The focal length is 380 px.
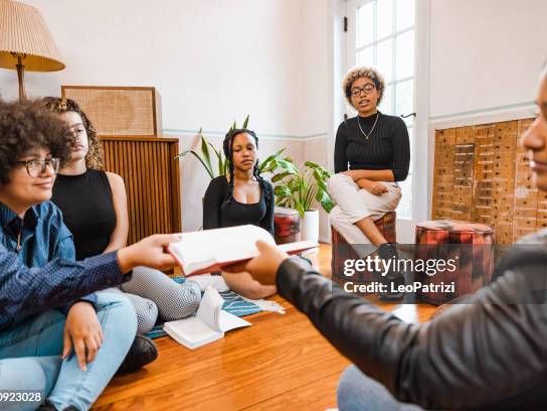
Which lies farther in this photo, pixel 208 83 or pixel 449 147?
pixel 208 83

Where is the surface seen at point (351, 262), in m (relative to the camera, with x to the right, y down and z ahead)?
(0.48, 0.35, 2.35)

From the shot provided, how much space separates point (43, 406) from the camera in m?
0.94

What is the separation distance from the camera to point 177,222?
2.59m

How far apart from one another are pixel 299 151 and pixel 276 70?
32.9 inches

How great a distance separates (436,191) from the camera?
266cm

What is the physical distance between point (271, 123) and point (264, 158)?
0.36m

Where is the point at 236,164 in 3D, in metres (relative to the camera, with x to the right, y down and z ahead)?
(-0.22, -0.24, 2.28)

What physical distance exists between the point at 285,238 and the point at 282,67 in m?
1.84

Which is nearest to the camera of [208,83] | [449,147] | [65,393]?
[65,393]

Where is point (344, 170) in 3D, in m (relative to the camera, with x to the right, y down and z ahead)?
(0.48, -0.24, 2.61)

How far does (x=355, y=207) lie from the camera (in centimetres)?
225

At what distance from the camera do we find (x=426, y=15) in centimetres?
269

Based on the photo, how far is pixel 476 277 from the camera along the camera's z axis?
192cm

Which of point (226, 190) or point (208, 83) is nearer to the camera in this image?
point (226, 190)

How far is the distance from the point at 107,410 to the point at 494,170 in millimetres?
2326

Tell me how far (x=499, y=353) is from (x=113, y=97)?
2.71m

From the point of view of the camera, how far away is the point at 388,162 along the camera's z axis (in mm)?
2410

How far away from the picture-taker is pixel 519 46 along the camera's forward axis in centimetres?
219

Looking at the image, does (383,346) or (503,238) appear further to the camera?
(503,238)

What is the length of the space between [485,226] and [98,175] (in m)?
1.96

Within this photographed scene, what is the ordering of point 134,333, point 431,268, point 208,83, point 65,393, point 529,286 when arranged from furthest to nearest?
point 208,83 → point 431,268 → point 134,333 → point 65,393 → point 529,286

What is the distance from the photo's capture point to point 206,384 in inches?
48.6
